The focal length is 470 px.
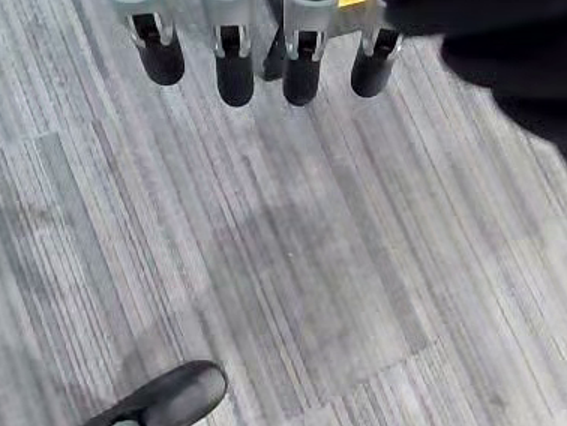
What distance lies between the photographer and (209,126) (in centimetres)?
64.7

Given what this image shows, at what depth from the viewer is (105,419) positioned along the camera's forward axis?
509mm

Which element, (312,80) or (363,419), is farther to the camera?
(363,419)

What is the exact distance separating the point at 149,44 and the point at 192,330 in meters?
0.506

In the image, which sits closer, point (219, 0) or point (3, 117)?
point (219, 0)

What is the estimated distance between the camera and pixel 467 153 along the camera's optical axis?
2.448 feet

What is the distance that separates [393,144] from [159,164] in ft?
1.144

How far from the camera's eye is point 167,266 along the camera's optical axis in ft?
1.994

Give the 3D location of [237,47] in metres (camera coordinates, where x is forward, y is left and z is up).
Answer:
(0.166, 0.016, 0.060)

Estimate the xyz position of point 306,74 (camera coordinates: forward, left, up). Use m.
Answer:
(0.184, -0.009, 0.055)

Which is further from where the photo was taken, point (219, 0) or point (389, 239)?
point (389, 239)

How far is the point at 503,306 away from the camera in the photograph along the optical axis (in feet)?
2.354

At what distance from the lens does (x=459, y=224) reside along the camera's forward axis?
0.722m

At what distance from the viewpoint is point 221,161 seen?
0.644 m

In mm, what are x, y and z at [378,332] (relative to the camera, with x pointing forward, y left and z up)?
(665, -132, -165)

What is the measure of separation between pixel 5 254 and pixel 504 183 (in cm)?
72.1

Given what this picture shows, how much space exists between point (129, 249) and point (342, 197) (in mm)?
303

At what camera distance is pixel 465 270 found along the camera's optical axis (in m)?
0.712

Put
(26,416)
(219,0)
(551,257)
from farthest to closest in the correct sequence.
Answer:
(551,257)
(26,416)
(219,0)

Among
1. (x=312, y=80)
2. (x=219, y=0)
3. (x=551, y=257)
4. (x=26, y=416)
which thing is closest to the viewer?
(x=219, y=0)

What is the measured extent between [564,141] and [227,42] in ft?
0.412

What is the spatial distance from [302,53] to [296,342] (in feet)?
1.705

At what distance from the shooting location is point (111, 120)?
615 mm
